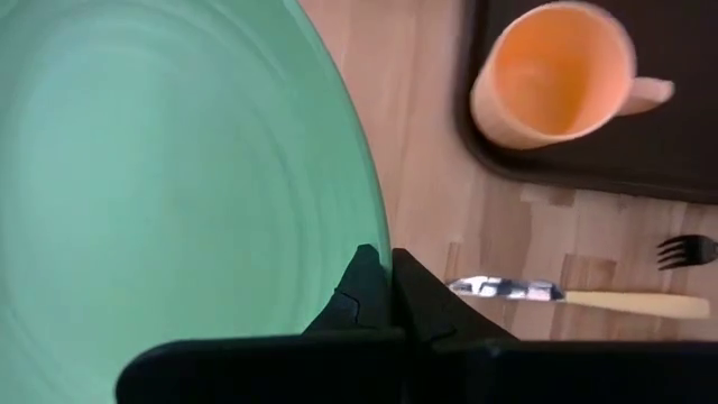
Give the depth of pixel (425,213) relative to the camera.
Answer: 13.3 inches
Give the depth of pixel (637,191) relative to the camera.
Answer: 11.7 inches
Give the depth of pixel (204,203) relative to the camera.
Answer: 5.3 inches
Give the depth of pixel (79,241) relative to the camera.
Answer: 6.1 inches
